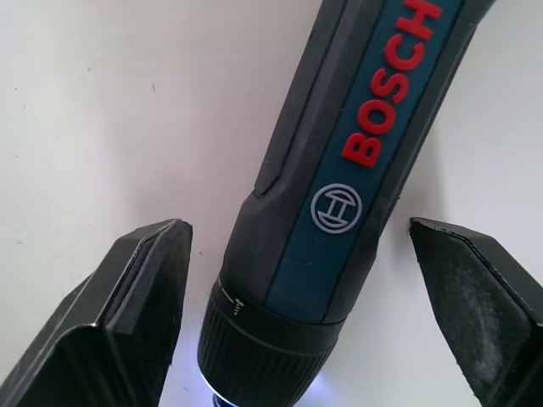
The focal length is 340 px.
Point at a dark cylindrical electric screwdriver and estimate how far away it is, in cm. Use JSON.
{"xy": [379, 63], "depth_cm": 7.1}
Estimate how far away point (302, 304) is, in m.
0.08
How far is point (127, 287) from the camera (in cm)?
6.3
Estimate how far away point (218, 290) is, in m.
0.09
